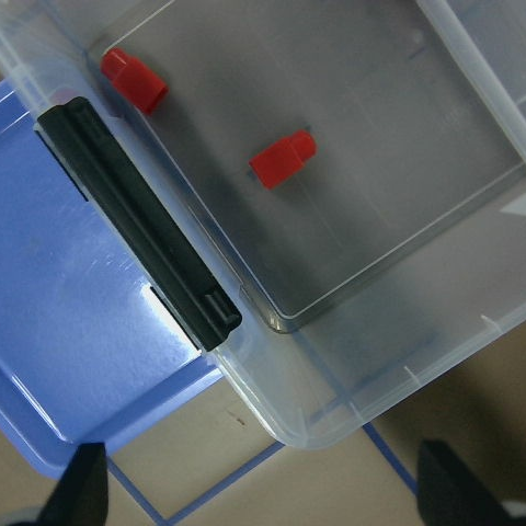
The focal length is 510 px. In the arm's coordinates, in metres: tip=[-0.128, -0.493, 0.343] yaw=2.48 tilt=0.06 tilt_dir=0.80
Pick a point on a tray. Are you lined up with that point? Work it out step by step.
Tray: at (15, 295)
Where the gripper would land: (240, 266)
Error right in the image ≈ -0.221 m
Error up in the image ≈ -0.027 m
Image right, in the arm's axes = (cos(yaw), sin(yaw)) = (cos(2.48), sin(2.48)) = (-0.789, 0.614)
Image up, in the arm's axes = (-sin(yaw), cos(yaw)) = (-0.614, -0.789)
Move = error right × image right + error up × image up = -0.221 × (-0.789, 0.614) + (-0.027) × (-0.614, -0.789) = (0.191, -0.114) m
Target = tip + move = (-0.128, -0.493) + (0.191, -0.114) = (0.063, -0.607) m
Distance to move = √(0.191² + (-0.114)²) = 0.222 m
Lined up (within 0.02 m)? 0.222 ≥ 0.02, so no
